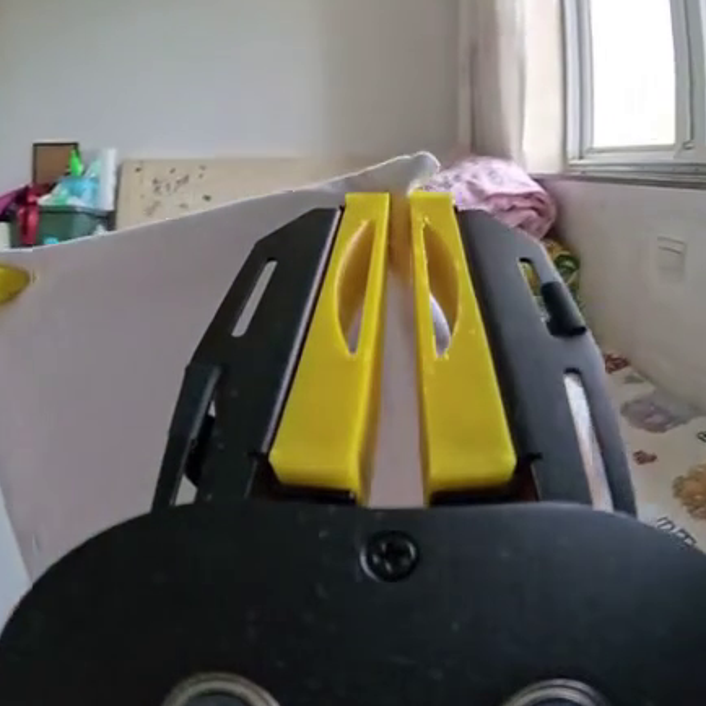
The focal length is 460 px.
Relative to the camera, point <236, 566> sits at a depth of 5 cm.
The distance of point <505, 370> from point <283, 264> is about 5 cm.
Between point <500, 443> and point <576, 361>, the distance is 2 cm.
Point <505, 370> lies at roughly 8 cm from the camera.
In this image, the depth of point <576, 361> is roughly 7 cm.
